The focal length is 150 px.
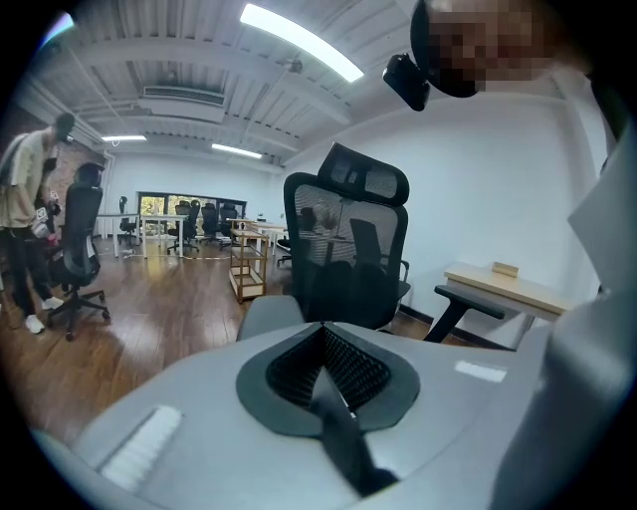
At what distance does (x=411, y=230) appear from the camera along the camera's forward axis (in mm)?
1593

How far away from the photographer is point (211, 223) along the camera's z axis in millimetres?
3640

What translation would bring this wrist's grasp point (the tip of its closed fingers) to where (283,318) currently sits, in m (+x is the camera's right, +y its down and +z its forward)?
(-0.055, 0.035, 0.074)

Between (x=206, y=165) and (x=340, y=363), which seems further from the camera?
(x=206, y=165)

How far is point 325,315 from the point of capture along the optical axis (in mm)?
464

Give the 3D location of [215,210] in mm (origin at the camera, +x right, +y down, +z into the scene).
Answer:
(-2908, -1125, 3674)

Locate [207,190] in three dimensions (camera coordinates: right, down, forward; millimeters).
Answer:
(-3231, -1741, 3611)

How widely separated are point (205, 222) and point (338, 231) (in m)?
4.490

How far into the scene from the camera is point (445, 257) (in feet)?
4.273

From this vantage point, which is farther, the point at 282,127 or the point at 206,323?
the point at 282,127

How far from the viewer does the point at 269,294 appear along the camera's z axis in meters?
1.663

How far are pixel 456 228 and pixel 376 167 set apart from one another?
4.585 ft

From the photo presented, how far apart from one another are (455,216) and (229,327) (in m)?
2.325

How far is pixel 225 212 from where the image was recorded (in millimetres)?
3367

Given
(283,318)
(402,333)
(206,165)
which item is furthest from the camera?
(206,165)

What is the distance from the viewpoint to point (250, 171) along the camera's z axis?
411.1 centimetres

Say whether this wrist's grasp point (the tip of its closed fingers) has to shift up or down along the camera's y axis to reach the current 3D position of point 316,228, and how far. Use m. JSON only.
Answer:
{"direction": "up", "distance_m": 0.120}

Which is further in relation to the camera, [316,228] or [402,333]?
[402,333]

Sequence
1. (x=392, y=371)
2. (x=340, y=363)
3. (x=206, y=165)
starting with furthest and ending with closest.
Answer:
(x=206, y=165) > (x=340, y=363) > (x=392, y=371)

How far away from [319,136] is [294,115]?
0.698 meters

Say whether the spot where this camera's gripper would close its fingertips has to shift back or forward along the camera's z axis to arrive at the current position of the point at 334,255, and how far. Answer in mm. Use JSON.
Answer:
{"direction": "forward", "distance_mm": 364}

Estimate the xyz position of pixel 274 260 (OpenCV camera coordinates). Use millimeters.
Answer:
(-955, 212, 3137)

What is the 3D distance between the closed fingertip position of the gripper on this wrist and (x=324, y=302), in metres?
0.364

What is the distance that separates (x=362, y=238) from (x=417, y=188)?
5.142ft

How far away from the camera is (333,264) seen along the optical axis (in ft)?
1.545

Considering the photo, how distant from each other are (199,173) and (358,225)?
4.958 m

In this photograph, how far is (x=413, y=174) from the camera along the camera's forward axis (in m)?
1.524
